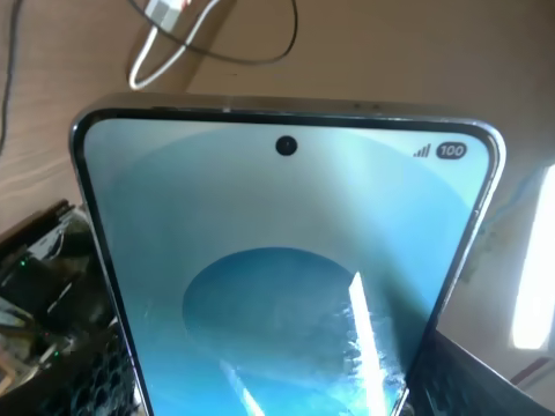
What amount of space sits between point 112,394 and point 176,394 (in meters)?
0.02

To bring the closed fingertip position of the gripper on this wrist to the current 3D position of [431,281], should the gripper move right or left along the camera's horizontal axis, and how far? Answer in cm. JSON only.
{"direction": "right", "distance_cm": 3.3}

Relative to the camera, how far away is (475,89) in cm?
83.5

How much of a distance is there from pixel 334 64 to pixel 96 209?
84.2 cm

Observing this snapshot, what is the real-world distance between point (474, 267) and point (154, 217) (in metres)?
2.96

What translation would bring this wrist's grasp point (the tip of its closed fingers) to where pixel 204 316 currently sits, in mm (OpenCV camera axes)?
(-15, -10, -12)

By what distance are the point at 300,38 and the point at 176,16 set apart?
1.339ft

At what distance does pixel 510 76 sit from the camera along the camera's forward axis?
0.82m

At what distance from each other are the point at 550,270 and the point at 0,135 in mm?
2146

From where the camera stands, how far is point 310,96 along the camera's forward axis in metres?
0.86

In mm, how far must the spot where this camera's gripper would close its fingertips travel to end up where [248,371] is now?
9

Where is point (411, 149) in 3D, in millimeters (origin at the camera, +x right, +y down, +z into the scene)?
(22, -10, 63)

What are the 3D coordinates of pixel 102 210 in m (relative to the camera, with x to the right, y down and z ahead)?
(-0.032, 0.001, 0.069)

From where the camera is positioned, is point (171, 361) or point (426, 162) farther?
point (171, 361)

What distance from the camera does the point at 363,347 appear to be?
87 millimetres

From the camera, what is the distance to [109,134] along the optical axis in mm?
61

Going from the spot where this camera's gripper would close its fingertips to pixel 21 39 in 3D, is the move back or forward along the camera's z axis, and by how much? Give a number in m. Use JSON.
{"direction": "forward", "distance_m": 0.186}

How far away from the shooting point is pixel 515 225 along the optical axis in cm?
259.1

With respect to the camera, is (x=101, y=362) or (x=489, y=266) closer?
(x=101, y=362)

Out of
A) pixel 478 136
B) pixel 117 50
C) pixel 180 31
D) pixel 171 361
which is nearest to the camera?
pixel 478 136

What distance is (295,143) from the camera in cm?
6.3

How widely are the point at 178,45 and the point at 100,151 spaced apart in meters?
0.64

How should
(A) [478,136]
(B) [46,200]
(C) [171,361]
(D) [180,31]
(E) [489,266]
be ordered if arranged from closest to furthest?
1. (A) [478,136]
2. (C) [171,361]
3. (B) [46,200]
4. (D) [180,31]
5. (E) [489,266]

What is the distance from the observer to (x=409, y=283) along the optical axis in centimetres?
7.7

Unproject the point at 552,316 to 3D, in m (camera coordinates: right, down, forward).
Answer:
(1.205, 0.475, 1.633)

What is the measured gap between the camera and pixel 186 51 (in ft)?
2.27

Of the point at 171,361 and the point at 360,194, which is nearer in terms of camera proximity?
the point at 360,194
